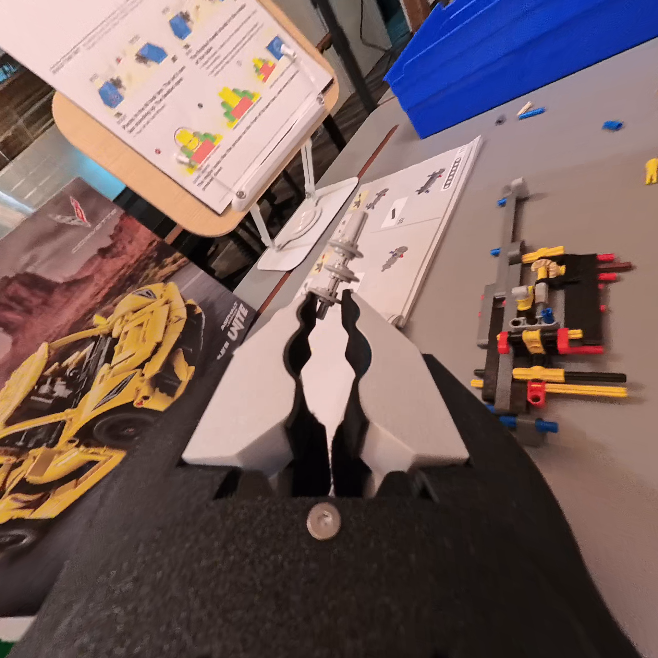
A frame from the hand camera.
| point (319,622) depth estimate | 0.039 metres |
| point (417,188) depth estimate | 0.365 metres |
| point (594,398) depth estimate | 0.148 metres |
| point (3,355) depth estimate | 0.253 metres |
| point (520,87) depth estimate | 0.336 metres |
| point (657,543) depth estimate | 0.112 metres |
